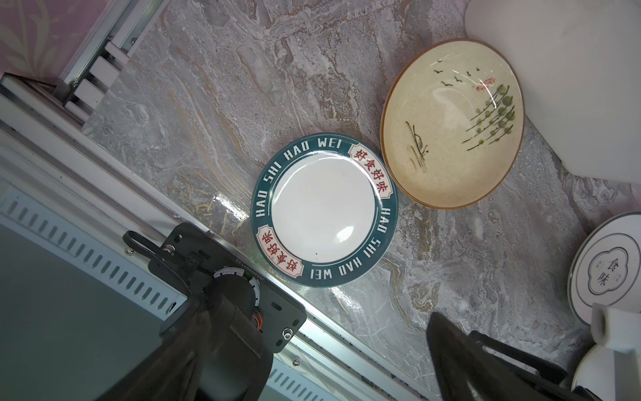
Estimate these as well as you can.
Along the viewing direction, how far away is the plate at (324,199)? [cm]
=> 29 centimeters
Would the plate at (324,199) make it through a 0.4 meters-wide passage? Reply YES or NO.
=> YES
